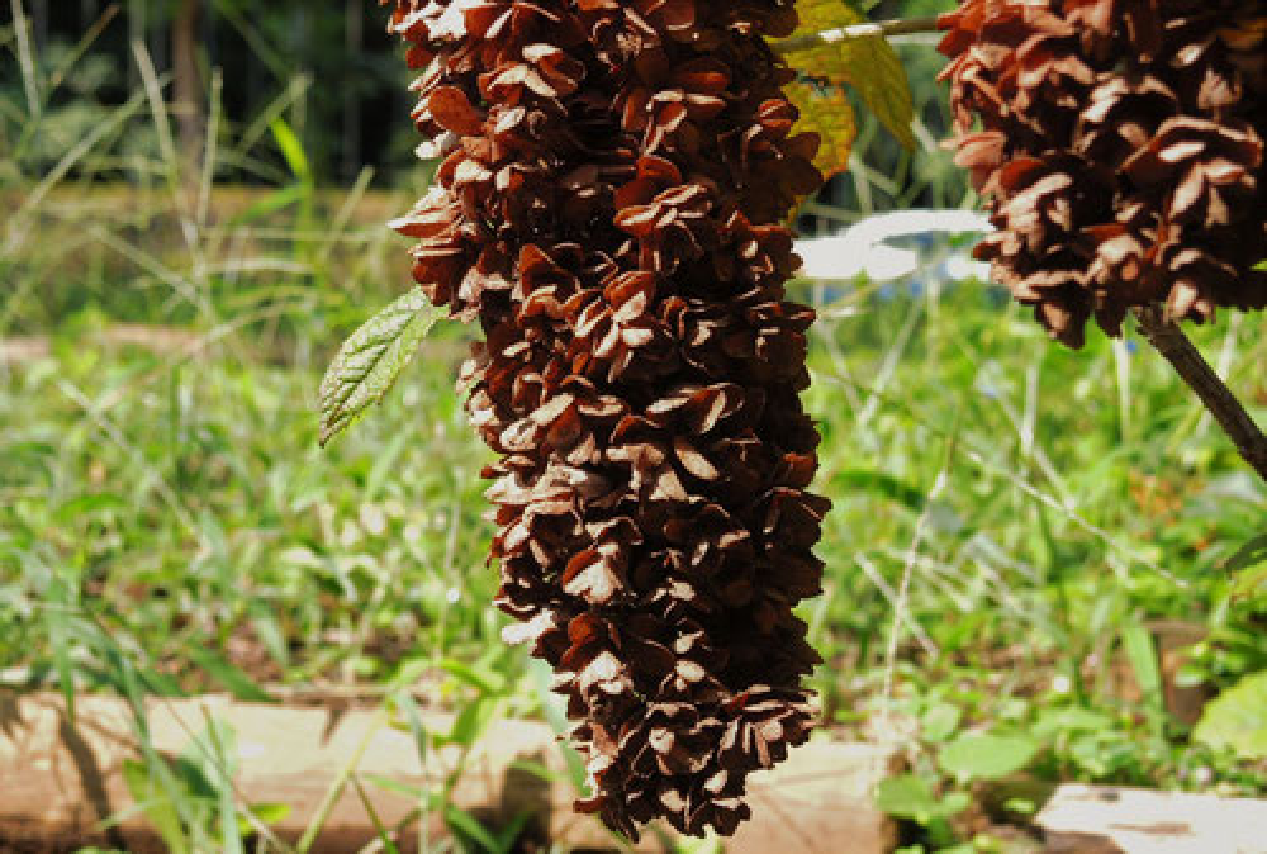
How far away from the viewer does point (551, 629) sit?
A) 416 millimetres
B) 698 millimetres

B)

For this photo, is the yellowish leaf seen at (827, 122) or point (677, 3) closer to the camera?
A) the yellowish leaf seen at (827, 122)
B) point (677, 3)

B)

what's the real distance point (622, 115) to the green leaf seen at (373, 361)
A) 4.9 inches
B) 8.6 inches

A)

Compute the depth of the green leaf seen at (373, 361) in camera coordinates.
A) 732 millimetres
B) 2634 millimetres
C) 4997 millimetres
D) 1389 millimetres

A)

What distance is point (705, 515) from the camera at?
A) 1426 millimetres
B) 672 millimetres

B)

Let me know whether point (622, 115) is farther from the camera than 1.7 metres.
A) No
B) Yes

A)

